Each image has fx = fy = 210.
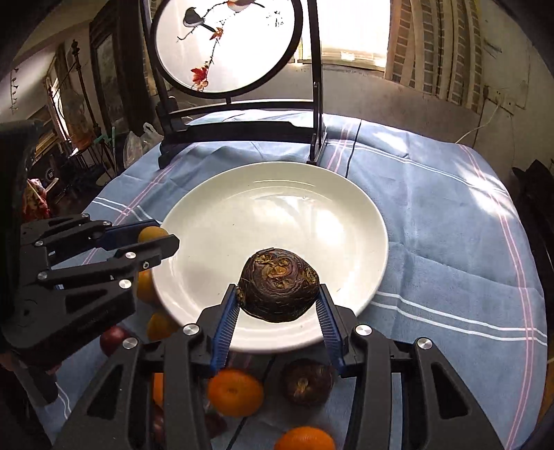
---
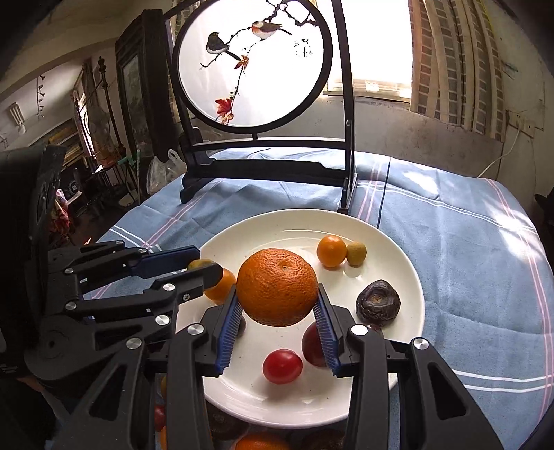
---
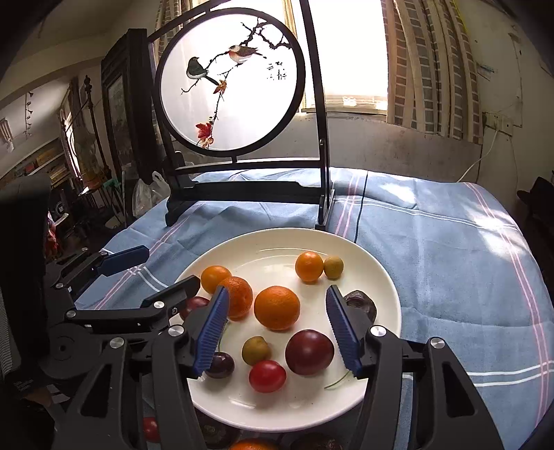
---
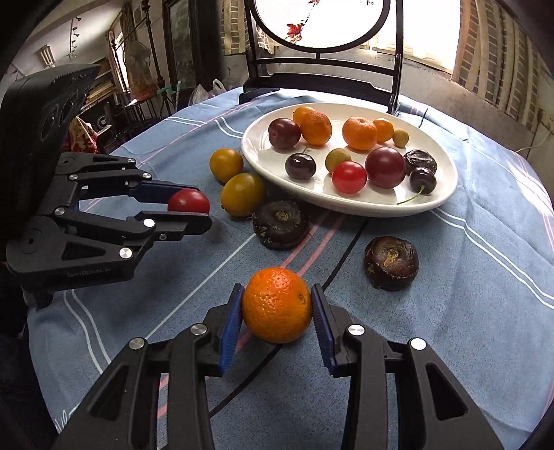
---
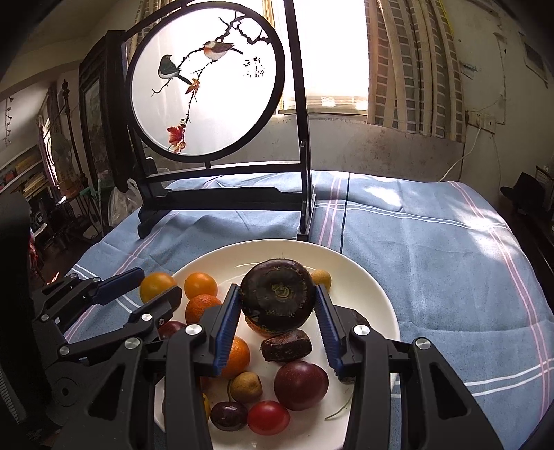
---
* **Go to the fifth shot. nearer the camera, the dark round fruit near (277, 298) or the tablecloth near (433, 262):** dark round fruit
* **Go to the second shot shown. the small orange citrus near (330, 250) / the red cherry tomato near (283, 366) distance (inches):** 5.2
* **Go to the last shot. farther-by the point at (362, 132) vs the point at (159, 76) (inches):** 22.7
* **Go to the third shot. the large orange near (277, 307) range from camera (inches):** 7.3
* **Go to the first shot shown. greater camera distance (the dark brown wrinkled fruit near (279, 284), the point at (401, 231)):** point at (401, 231)
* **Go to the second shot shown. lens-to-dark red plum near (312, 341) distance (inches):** 5.8
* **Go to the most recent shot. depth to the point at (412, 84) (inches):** 19.5
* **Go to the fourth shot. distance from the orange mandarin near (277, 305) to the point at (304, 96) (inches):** 18.3
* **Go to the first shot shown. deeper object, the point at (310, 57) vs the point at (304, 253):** point at (310, 57)
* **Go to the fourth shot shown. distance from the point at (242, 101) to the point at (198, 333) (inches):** 20.6
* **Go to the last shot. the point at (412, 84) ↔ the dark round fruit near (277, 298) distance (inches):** 32.7
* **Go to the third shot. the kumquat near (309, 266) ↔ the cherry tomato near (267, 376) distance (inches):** 5.2
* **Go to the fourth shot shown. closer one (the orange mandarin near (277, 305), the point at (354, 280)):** orange mandarin near (277, 305)
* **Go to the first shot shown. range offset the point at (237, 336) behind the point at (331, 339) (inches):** 2.9
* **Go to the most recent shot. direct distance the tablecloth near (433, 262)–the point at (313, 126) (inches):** 32.9
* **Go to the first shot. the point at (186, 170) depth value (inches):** 14.4
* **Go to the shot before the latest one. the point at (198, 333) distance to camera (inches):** 2.8
